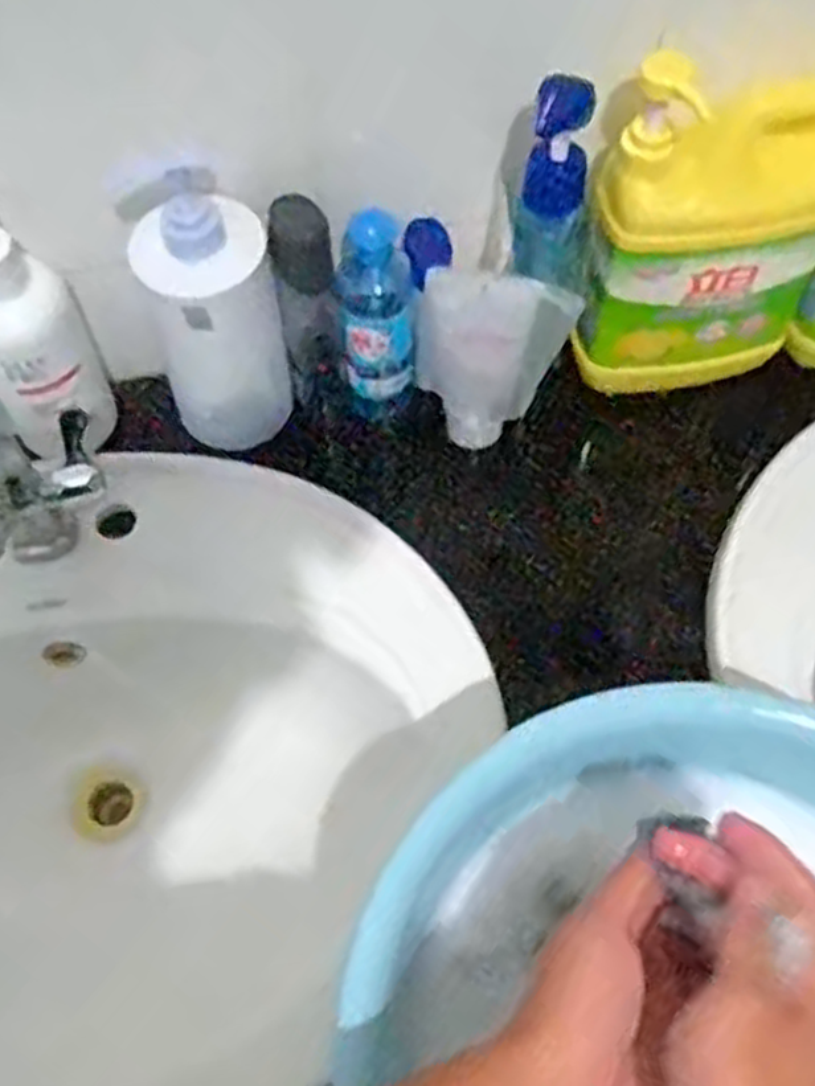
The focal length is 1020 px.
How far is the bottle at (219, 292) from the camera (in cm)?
66.3
